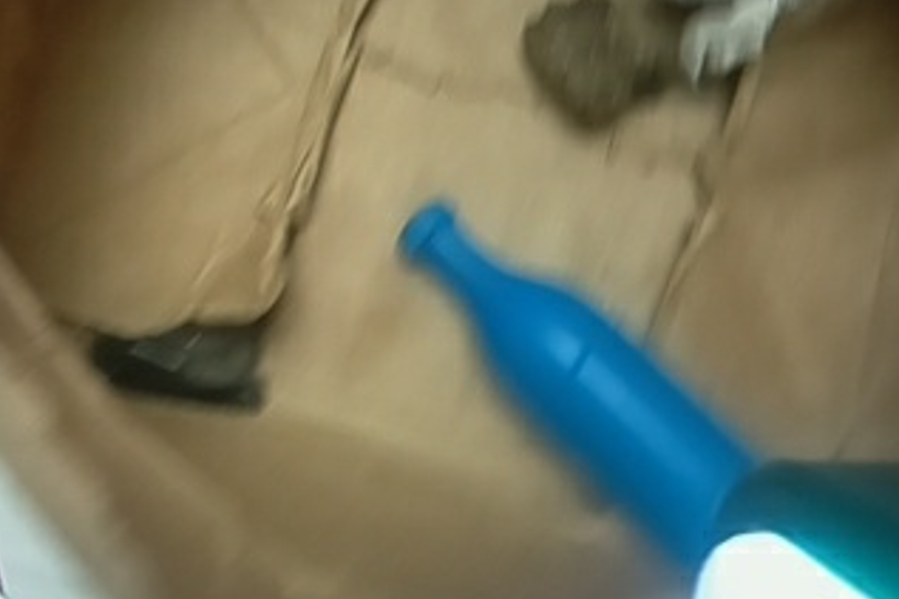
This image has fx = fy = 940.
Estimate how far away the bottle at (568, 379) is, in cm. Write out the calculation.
Actual size ≈ 3.1 cm
Edges: (530, 420), (616, 329)
Apparent size = √((616 − 530)² + (420 − 329)²) = 125 px
Depth = focal length × actual size / apparent size = 940 × 3.1 / 125 = 23.3 cm
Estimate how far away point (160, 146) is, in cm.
26.3
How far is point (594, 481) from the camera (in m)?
0.227
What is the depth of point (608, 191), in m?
0.257
